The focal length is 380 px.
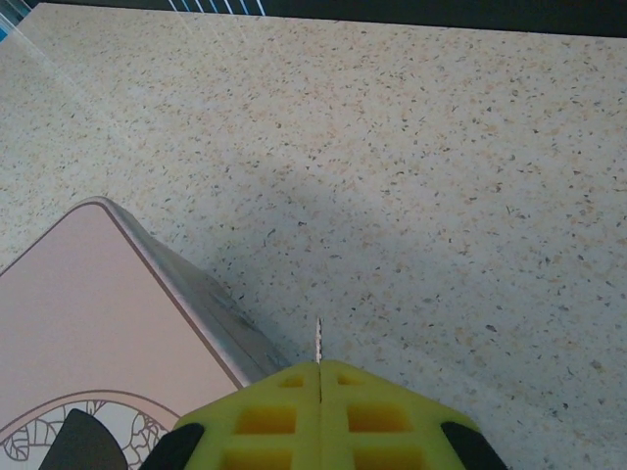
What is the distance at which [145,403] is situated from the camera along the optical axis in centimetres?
10.6

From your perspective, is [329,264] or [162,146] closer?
[329,264]

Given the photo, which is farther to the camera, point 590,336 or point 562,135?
point 562,135

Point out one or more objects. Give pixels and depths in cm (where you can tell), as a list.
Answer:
- speckled beige table (421, 176): 21.0 cm
- key (318, 338)

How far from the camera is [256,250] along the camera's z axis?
0.221m

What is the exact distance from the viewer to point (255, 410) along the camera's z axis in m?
0.072

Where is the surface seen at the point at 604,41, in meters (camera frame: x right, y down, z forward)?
(0.164, -0.112, 0.215)

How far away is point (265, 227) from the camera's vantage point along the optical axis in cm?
22.6

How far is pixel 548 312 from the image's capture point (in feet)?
0.535

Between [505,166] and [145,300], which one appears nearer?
[145,300]

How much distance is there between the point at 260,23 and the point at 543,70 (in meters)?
0.223

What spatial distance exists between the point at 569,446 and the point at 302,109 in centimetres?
22.9

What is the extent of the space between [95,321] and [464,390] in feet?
0.470

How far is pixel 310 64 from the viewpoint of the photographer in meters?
0.279

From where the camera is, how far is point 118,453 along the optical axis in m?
0.102

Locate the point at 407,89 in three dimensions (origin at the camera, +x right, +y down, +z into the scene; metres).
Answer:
(0.058, -0.095, 0.242)

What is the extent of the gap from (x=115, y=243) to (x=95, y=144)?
224mm

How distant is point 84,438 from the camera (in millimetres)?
107
